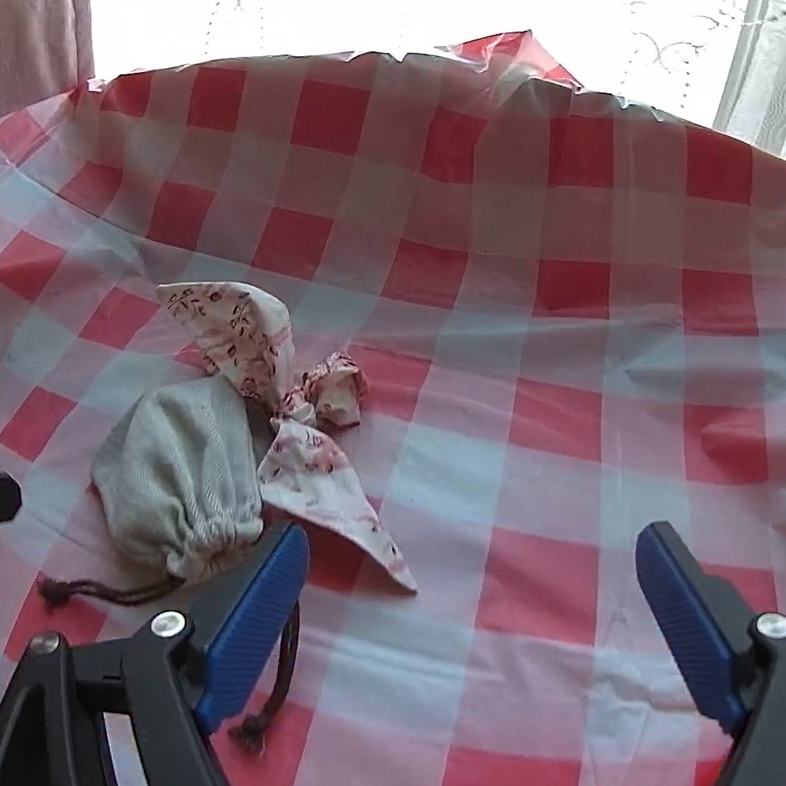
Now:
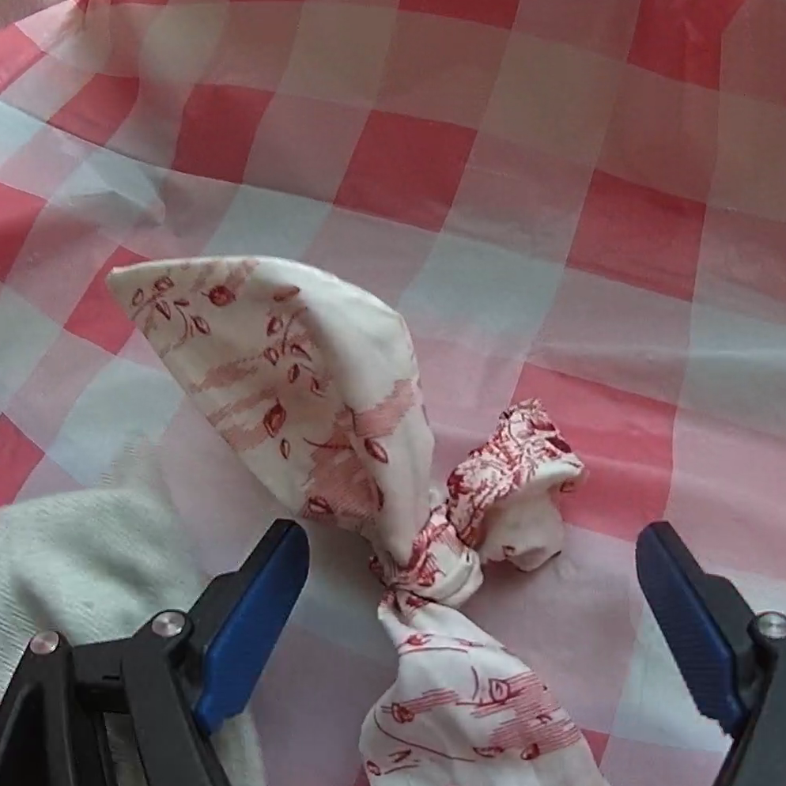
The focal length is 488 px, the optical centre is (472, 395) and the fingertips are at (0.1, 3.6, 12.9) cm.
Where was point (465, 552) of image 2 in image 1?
[307, 401]
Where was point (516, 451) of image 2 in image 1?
[331, 364]
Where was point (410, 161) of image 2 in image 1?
[295, 239]
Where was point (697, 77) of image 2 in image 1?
[459, 178]
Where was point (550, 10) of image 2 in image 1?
[377, 143]
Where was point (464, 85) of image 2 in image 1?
[327, 192]
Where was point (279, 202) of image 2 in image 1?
[218, 263]
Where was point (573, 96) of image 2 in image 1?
[388, 195]
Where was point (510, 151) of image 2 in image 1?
[352, 231]
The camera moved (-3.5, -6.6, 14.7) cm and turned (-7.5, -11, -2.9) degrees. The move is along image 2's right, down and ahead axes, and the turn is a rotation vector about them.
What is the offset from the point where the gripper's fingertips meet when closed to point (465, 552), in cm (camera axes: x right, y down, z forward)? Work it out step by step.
Same point in image 1: (307, 401)
Lens distortion: small
Without the rotation = (307, 401) rotated by (7.5, 11, 2.9) degrees = (407, 332)
Shift in y = 332 - 552 = -220 px
Pixels from centre = 332 - 395 = -63 px
Depth = (focal length * move down - pixels from centre * move ahead) / shift = (488 * (-6.6) - (-63) * 14.7) / (-220) = (-3220.8 - (-926.1)) / (-220) = -2294.7 / (-220) = 10.4 cm
Right of the camera ~ -0.2 cm
Down from the camera ~ 3.5 cm
From the fingertips = (right, down, depth) - fingertips = (-0.2, 3.5, 10.4) - (0.1, 3.6, 12.9) = (-0.3, -0.1, -2.5) cm
Would closing now pinch that exact spot? yes
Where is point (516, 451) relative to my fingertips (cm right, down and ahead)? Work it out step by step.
Same point in image 1: (331, 364)
Lens distortion: small
Without the rotation = (331, 364) rotated by (7.5, 11, 2.9) degrees = (430, 296)
Shift in y = 296 - 451 = -155 px
Pixels from centre = 296 - 395 = -99 px
Depth = (focal length * move down - pixels from centre * move ahead) / shift = (488 * (-6.6) - (-99) * 14.7) / (-155) = (-3220.8 - (-1455.3)) / (-155) = -1765.5 / (-155) = 11.4 cm
Right of the camera = (x - centre x) * depth / focal length = (516 - 472) * 11.4 / 488 = 1.0 cm
Down from the camera = (y - centre y) * depth / focal length = (451 - 395) * 11.4 / 488 = 1.3 cm
From the fingertips = (right, down, depth) - fingertips = (1.0, 1.3, 11.4) - (0.1, 3.6, 12.9) = (0.9, -2.3, -1.5) cm
Would closing now pinch that exact spot? no
